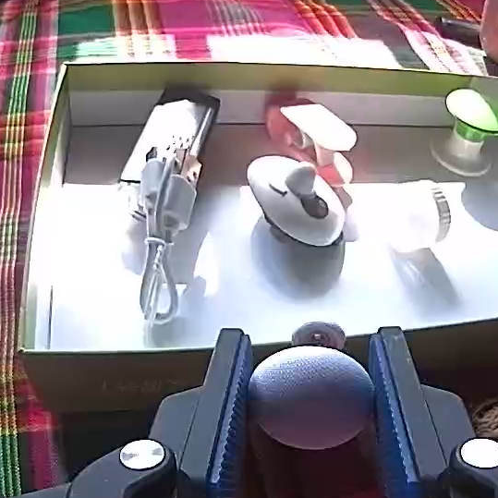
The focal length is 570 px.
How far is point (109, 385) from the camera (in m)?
0.149
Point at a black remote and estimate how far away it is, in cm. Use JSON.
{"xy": [172, 137], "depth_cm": 22.5}
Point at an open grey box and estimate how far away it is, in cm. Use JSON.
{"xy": [89, 379], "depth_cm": 14.5}
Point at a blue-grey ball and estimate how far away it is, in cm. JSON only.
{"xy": [310, 397], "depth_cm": 10.5}
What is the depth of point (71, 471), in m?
0.145
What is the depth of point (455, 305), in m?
0.218
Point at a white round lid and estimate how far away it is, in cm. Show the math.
Position in the image: (297, 206)
Edge pixels: (258, 158), (335, 244)
Size in pixels = √((335 − 258)² + (244 − 158)²) = 115 px
Real size ≈ 4.6 cm
Depth = focal length × real size / size in pixels = 570 × 4.6 / 115 = 22.8 cm
